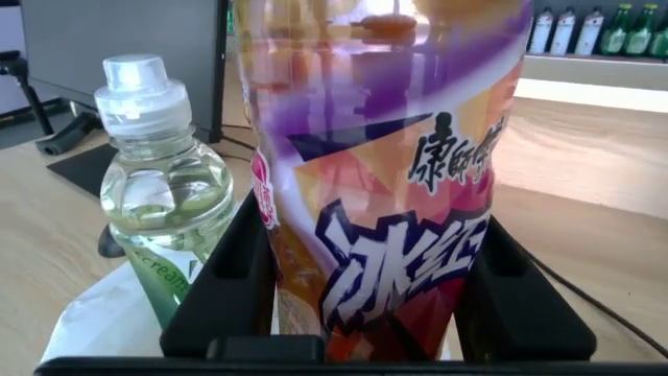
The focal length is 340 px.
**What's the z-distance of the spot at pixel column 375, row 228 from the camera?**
Roughly 6.9cm.

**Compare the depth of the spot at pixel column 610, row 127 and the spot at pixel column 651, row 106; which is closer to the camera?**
The spot at pixel column 651, row 106 is the nearer one.

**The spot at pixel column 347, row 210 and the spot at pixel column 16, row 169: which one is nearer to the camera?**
The closer one is the spot at pixel column 347, row 210.

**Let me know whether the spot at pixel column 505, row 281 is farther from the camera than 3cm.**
Yes.

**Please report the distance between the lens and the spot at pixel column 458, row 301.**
About 9.0cm from the camera.

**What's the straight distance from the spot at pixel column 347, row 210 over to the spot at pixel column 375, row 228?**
Best guess: 0.7cm.

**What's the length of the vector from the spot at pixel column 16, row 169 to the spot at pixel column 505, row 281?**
Straight line: 74.5cm.

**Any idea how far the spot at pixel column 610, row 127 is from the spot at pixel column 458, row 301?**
Best guess: 44.2cm.

